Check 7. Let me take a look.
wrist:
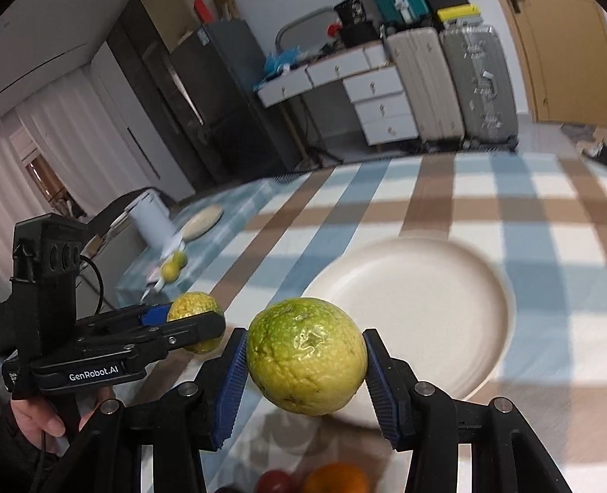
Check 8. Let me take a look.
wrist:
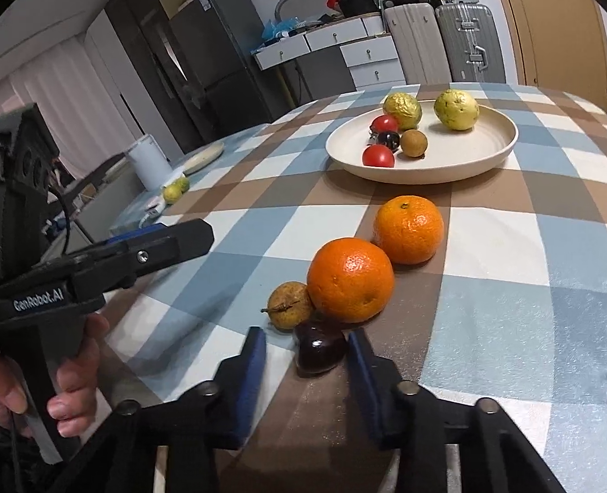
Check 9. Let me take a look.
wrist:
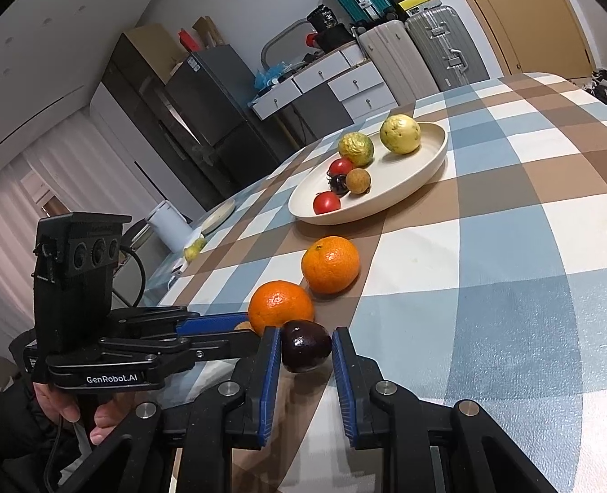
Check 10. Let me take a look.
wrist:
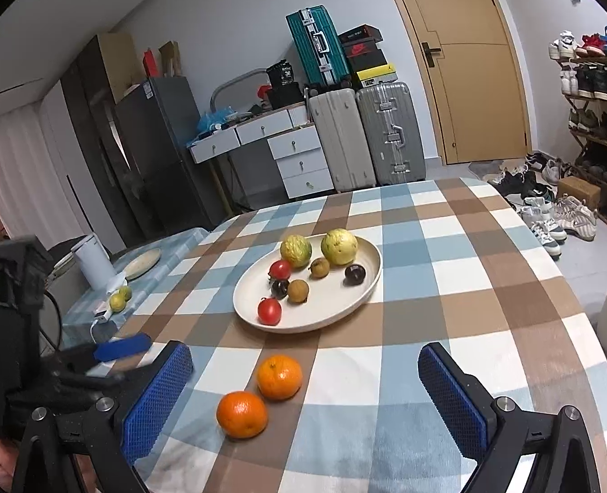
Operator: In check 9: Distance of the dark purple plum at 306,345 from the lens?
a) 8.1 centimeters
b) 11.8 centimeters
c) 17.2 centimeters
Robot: b
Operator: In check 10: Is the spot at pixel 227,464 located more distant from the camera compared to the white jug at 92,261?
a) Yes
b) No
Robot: b
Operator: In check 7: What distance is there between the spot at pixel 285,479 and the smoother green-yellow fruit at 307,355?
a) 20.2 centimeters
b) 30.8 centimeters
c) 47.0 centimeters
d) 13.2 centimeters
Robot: d
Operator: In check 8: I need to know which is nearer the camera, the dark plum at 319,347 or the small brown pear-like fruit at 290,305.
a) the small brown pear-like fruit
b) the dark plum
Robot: b
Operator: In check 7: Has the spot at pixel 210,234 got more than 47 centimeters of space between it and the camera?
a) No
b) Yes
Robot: b
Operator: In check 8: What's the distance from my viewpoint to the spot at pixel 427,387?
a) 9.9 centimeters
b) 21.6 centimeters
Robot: a
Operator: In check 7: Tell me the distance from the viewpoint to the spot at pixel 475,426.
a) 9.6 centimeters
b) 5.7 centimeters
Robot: b
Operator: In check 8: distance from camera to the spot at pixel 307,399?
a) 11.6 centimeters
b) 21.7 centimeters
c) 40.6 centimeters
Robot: a
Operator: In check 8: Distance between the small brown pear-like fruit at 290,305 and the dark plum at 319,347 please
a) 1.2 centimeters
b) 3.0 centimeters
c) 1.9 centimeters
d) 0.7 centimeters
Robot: b
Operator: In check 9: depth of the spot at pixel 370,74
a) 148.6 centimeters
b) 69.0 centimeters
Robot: a
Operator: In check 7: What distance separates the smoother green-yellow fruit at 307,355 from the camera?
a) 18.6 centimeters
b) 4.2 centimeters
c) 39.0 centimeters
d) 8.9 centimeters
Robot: d
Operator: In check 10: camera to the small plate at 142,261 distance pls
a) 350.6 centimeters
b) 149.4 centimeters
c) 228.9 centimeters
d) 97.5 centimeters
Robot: d
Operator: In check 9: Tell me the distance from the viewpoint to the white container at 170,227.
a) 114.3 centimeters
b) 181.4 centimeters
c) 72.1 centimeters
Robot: a
